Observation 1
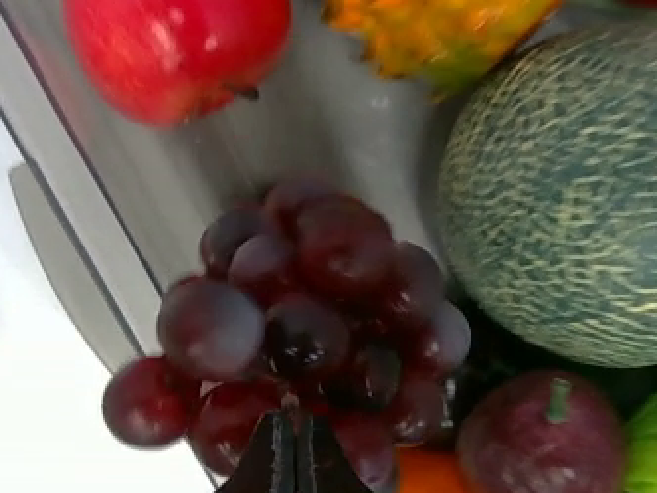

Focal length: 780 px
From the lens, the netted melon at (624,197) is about 9.0 inches away.
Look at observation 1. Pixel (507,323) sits 10.7 inches from the camera.
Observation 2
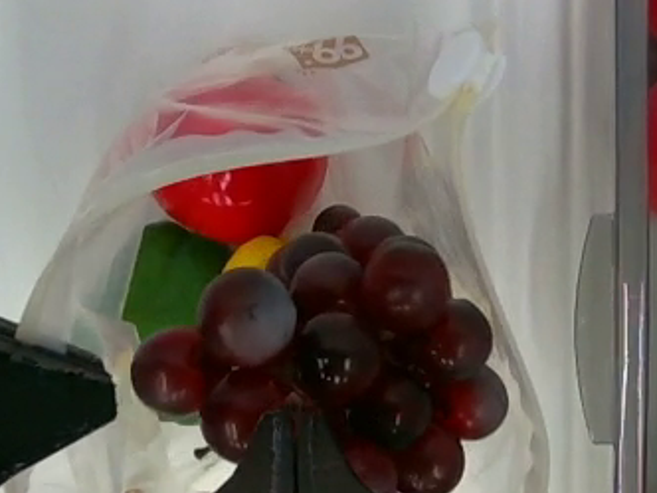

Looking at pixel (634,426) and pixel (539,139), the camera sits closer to pixel (634,426).
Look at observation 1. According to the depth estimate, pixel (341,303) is 6.7 inches from the camera.
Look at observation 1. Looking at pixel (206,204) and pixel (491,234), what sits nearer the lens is pixel (491,234).
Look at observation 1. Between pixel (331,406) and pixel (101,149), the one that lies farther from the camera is pixel (101,149).
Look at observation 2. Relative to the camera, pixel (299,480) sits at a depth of 4.2 inches.
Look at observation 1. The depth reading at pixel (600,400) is 9.8 inches.
